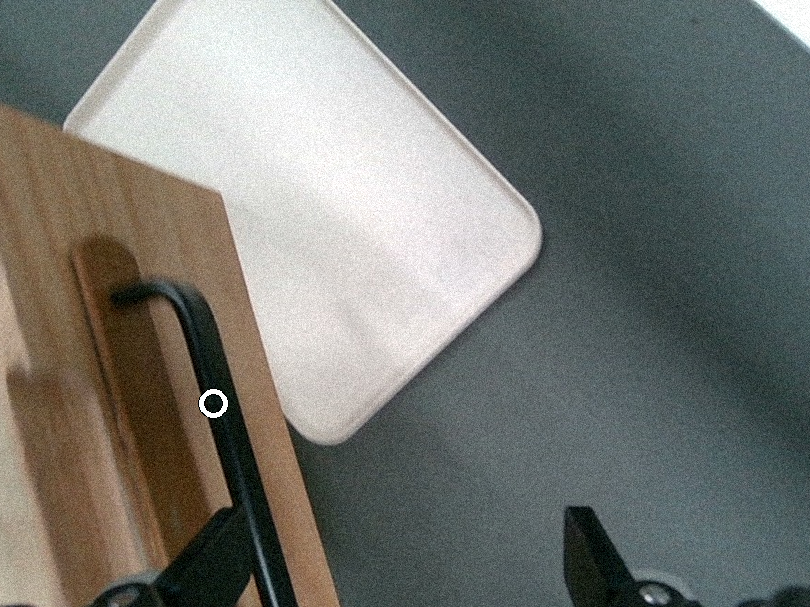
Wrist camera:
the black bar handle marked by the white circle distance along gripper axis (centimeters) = 4.4
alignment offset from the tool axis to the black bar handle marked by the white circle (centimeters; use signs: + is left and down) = [7.2, -2.2]
